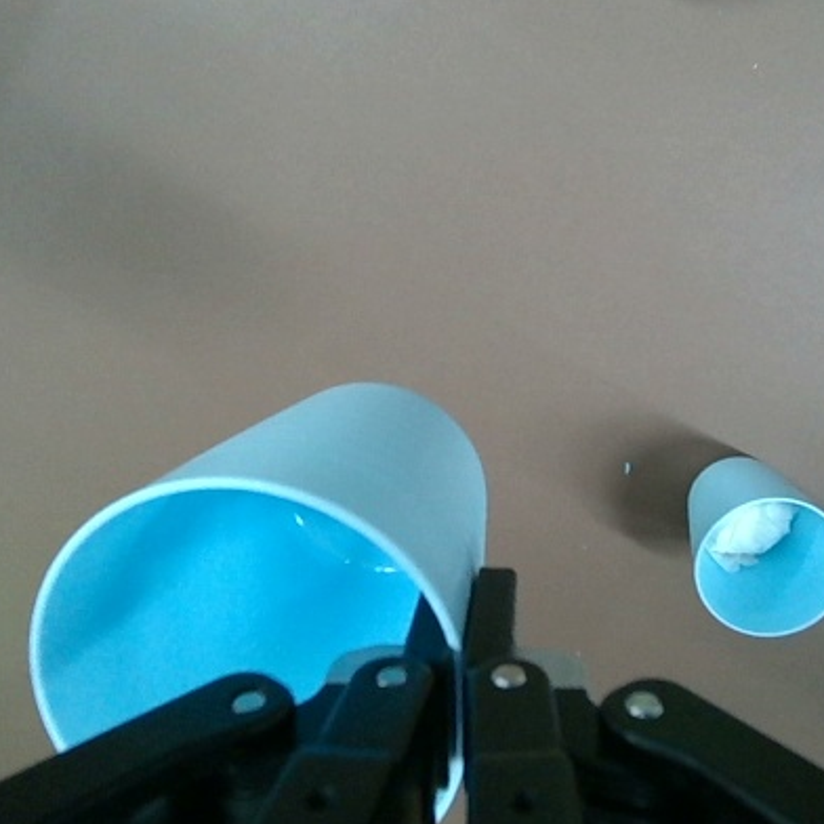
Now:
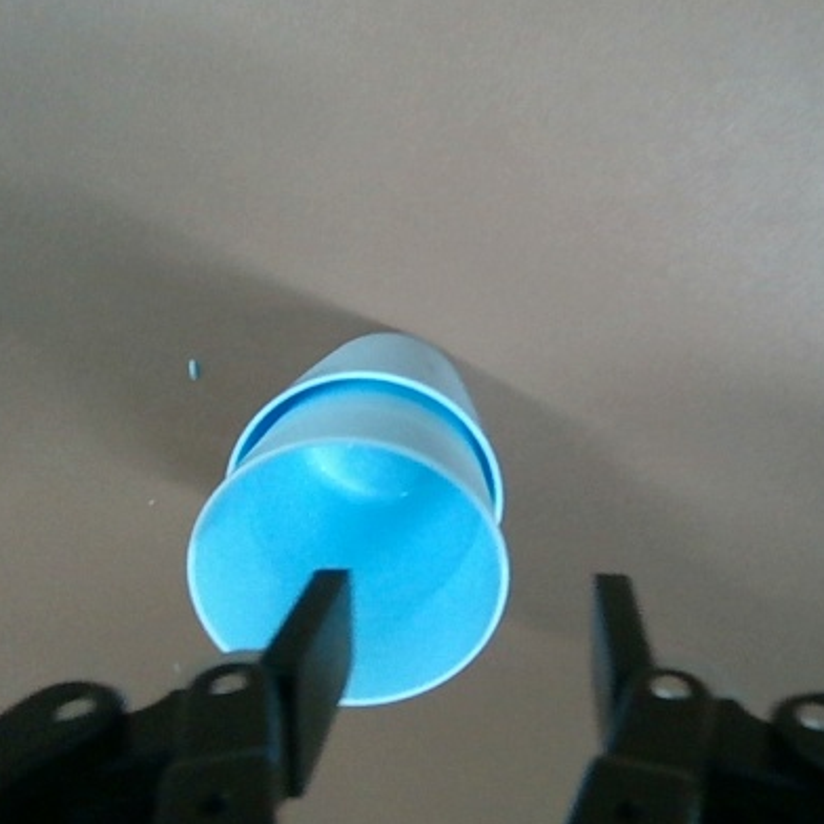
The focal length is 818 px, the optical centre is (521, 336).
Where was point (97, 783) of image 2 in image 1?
on the gripper
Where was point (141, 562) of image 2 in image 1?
[571, 582]
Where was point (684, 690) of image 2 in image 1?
on the gripper
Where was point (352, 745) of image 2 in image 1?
hidden
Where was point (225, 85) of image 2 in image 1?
[678, 303]
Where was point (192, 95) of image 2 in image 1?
[657, 308]
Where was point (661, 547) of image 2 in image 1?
out of view
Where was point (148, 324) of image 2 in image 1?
[605, 438]
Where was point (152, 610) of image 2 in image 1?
[571, 614]
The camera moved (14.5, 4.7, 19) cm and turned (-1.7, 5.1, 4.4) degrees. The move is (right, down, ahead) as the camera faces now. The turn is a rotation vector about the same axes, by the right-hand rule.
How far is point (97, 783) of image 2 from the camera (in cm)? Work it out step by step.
Same point in image 1: it moves with the camera, so can't triangulate
Estimated depth: about 10.4 cm
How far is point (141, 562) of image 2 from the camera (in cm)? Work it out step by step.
Same point in image 1: (571, 582)
Lens distortion: small
Corrected for the turn = (571, 582) rotated by (1.7, -5.1, -4.4) degrees = (516, 553)
Parallax in x = 516 - 141 = 375 px
Pixels from centre = 516 - 521 = -5 px
Depth = (focal length * move right - pixels from centre * move ahead) / parallax = (818 * 14.5 - (-5) * 19) / 375 = (11861 - (-95)) / 375 = 11956 / 375 = 31.9 cm
